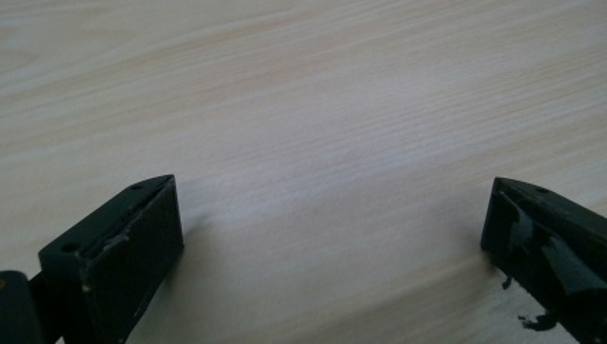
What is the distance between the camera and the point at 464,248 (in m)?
0.100

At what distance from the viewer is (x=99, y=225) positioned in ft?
0.205

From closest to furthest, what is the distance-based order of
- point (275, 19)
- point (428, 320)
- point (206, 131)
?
point (428, 320), point (206, 131), point (275, 19)

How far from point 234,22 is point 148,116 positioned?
60 millimetres

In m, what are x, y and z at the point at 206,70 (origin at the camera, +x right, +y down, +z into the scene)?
(-0.041, -0.043, 0.131)

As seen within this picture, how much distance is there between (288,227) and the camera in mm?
102

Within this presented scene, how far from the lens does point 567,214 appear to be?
0.214ft

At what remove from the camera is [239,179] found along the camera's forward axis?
0.110 m

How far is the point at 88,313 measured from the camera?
0.057m

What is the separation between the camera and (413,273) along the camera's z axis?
0.317ft

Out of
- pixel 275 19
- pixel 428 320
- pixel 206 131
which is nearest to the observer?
pixel 428 320

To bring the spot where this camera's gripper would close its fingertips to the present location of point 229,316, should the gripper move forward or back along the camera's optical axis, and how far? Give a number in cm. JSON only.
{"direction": "back", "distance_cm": 2.2}

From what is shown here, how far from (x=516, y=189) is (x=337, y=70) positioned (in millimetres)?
82

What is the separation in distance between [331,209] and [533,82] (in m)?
0.101

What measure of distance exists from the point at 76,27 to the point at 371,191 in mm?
151

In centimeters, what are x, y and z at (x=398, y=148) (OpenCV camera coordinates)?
(3.5, -0.9, 11.5)

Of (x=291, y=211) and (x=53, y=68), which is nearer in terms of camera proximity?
(x=291, y=211)

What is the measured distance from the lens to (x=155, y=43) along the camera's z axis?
5.42 inches

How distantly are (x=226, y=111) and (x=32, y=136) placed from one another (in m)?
0.074

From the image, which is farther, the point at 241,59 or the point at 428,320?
the point at 241,59

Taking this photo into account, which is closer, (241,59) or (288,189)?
(288,189)

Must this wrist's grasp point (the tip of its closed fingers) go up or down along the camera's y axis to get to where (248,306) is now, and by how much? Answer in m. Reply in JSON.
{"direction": "down", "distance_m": 0.032}

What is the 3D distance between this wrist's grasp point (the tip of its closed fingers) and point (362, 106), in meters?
0.037

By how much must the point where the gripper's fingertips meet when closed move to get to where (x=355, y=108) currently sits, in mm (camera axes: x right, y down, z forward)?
(11, -33, 9)

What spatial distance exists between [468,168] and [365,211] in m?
0.042

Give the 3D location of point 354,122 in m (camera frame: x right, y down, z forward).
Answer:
(0.019, -0.019, 0.120)

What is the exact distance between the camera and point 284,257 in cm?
9.8
